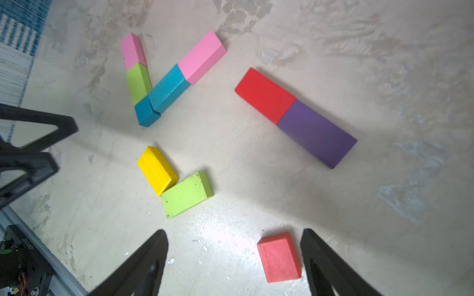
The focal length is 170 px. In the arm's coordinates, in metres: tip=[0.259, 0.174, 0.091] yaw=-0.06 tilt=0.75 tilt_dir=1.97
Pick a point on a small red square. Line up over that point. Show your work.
Small red square: pixel (279, 258)
Where the gripper would land: (266, 215)
Error right in the image ≈ 0.014 m
Error up in the image ≈ -0.030 m
Image right, in the arm's axes = (cos(yaw), sin(yaw)) = (cos(-0.06), sin(-0.06)) = (0.998, -0.060)
Image up, in the arm's axes = (-sin(yaw), cos(yaw)) = (0.060, 0.998)
Move = error right · image right + error up · image up = 0.014 · (0.998, -0.060) + (-0.030) · (0.060, 0.998) = (0.012, -0.031) m
Goal = tip + move = (0.259, 0.174) + (0.012, -0.031) = (0.271, 0.143) m
Distance to move = √(0.012² + (-0.031)²) = 0.033 m
Lined up before the move (within 0.02 m)? 0.033 ≥ 0.02, so no
